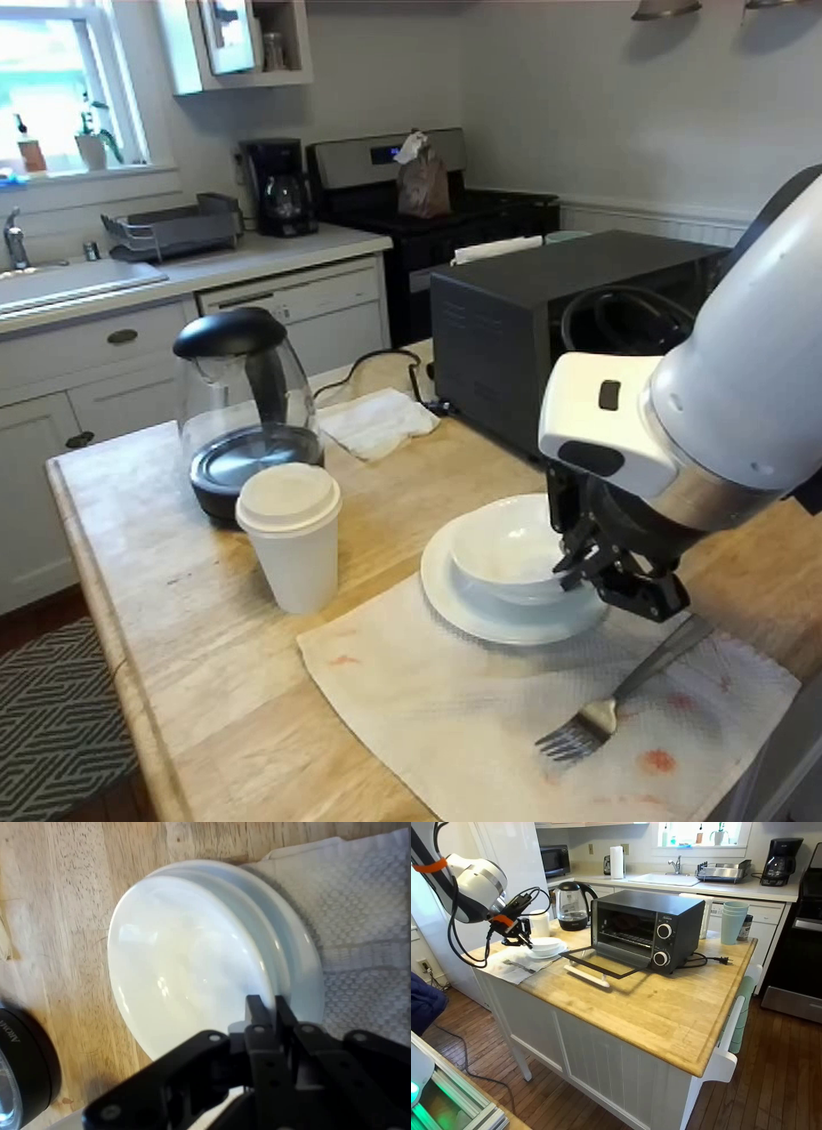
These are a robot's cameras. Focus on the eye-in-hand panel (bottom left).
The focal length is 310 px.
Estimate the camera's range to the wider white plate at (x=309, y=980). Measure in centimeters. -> 19.1 centimeters
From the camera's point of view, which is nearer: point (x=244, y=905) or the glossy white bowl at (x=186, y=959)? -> point (x=244, y=905)
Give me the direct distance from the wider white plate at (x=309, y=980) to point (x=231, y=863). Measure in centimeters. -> 9.8 centimeters
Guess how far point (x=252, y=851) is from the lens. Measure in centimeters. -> 21.0 centimeters
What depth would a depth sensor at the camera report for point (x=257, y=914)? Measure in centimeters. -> 17.8 centimeters
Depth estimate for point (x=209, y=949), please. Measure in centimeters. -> 20.1 centimeters
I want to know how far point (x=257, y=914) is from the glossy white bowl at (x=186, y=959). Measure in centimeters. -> 6.1 centimeters
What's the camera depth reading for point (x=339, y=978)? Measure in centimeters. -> 19.6 centimeters
